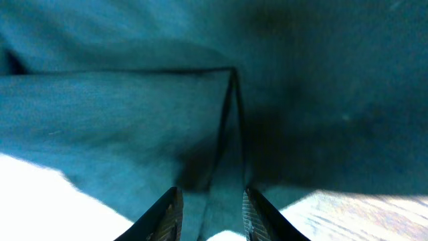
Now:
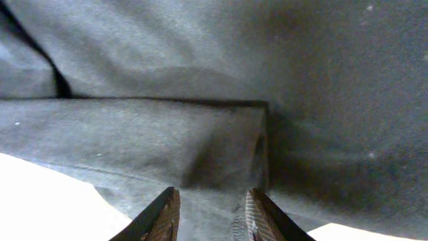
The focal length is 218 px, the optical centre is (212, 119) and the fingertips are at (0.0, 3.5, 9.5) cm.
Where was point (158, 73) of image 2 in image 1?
[118, 46]
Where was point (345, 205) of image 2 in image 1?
[321, 169]
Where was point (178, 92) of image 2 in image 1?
[140, 64]
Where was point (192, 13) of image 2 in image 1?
out of view
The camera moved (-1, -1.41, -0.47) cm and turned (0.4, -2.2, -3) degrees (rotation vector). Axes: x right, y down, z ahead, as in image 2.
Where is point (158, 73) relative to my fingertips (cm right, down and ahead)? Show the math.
Same point in image 1: (118, 46)
Lens distortion: small
Corrected for the turn = (118, 46) rotated by (-0.4, 2.2, 3) degrees = (132, 44)
Shift in y = 44 - 73 = -29 px
Pixels from centre = 44 - 119 = -75 px
Depth = (focal length * move down - pixels from centre * move ahead) / shift = (218 * (-1.41) - (-75) * (-0.47)) / (-29) = (-307.38 - 35.25) / (-29) = -342.63 / (-29) = 11.8 cm
Right of the camera = (x - centre x) * depth / focal length = (158 - 212) * 11.8 / 218 = -2.9 cm
Down from the camera = (y - centre y) * depth / focal length = (73 - 119) * 11.8 / 218 = -2.5 cm
From the fingertips = (right, down, depth) - fingertips = (-2.9, -2.5, 11.8) - (0.0, 3.5, 9.5) = (-2.9, -6.0, 2.3) cm
Between the fingers? no
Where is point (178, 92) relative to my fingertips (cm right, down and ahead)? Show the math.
Same point in image 1: (140, 64)
Lens distortion: small
Corrected for the turn = (140, 64) rotated by (-0.4, 2.2, 3) degrees = (152, 63)
Shift in y = 63 - 92 = -29 px
Pixels from centre = 63 - 119 = -56 px
Depth = (focal length * move down - pixels from centre * move ahead) / shift = (218 * (-1.41) - (-56) * (-0.47)) / (-29) = (-307.38 - 26.32) / (-29) = -333.7 / (-29) = 11.5 cm
Right of the camera = (x - centre x) * depth / focal length = (178 - 212) * 11.5 / 218 = -1.8 cm
Down from the camera = (y - centre y) * depth / focal length = (92 - 119) * 11.5 / 218 = -1.4 cm
From the fingertips = (right, down, depth) - fingertips = (-1.8, -1.4, 11.5) - (0.0, 3.5, 9.5) = (-1.8, -4.9, 2.0) cm
Between the fingers? no
